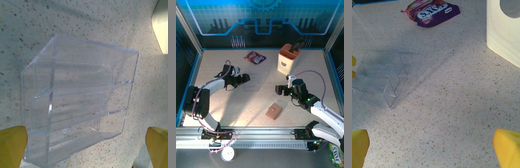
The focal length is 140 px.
**Question:** how far is the packet at (433,10) off the gripper line vertically in the hand cam
(in centimetres)
**Answer:** Up by 9.1 cm

**Question:** right of the claw: the packet at (433,10)? True or false?
**Answer:** True

**Question:** In the wrist camera, up or down from the end effector centerline, how far is the caddy at (513,31) (centimetres)?
**Answer:** Up by 5.3 cm

**Question:** If the end effector travels 9.7 cm straight along where it's pointed, does it stop short of the caddy at (513,31)? True or false?
**Answer:** True

**Question:** Camera-to-packet at (433,10) range (centimetres)?
**Answer:** 38.2 cm

**Question:** Tell me which way, left or right, the TCP should go for the caddy at (513,31).
**Answer:** Right

